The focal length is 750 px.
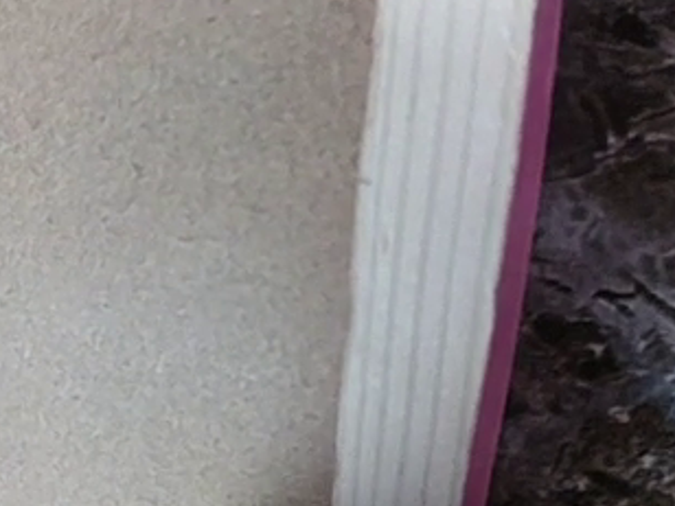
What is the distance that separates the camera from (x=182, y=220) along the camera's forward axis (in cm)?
9.5

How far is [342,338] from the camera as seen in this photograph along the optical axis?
0.09 metres

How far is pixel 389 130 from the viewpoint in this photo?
75mm

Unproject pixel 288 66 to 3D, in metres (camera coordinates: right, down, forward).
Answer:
(-0.006, -0.021, 0.085)

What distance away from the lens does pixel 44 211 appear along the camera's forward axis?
0.10 metres

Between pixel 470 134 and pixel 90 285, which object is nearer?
pixel 470 134

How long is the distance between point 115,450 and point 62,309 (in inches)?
0.90

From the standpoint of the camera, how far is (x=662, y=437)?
8.2 cm

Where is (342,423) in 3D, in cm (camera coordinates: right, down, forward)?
(0.1, 2.0, 8.6)

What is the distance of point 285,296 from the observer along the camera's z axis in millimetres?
92

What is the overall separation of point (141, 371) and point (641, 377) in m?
0.07

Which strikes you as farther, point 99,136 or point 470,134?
point 99,136

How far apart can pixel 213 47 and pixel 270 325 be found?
1.38 inches

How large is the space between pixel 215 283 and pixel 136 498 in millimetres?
41

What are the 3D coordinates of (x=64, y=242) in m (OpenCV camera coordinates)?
(-0.039, -0.001, 0.103)

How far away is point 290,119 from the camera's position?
0.09 metres

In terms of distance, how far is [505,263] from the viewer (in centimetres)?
7.5

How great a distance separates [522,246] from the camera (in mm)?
77

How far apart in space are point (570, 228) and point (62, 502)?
3.70 inches

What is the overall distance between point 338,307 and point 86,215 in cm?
3.8
